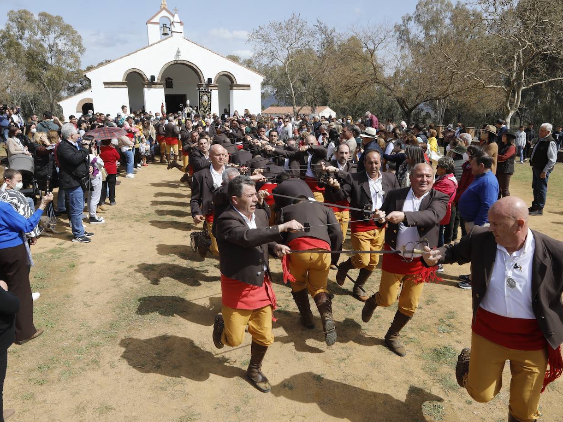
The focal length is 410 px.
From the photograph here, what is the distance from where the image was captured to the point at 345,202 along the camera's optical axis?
6.49 meters

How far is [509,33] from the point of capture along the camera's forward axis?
1854 centimetres

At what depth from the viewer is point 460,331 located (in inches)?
193

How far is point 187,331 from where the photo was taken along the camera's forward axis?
16.2 ft

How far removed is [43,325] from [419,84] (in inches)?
1075

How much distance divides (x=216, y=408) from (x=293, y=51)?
35307 mm

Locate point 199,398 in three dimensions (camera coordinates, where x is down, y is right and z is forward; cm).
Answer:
(174, -76, 380)

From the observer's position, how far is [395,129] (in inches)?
480

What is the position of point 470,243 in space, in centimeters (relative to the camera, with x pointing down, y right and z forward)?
(24, 141, 308)

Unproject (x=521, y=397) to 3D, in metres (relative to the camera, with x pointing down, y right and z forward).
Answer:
(1.29, 1.65, 2.85)

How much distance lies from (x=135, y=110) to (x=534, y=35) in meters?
28.0

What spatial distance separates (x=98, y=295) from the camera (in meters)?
5.88

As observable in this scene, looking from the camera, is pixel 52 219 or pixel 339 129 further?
pixel 339 129

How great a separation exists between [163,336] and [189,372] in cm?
80

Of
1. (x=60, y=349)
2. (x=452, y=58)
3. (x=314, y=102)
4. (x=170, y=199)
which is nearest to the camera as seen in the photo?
(x=60, y=349)

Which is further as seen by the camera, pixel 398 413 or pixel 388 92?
pixel 388 92

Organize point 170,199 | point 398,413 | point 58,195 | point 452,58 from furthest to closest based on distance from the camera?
1. point 452,58
2. point 170,199
3. point 58,195
4. point 398,413

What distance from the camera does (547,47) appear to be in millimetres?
17832

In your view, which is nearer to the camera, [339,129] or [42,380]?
[42,380]

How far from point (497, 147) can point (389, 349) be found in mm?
4651

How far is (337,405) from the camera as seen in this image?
12.2ft

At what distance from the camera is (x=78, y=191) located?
785 cm

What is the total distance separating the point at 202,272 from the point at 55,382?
9.57 feet
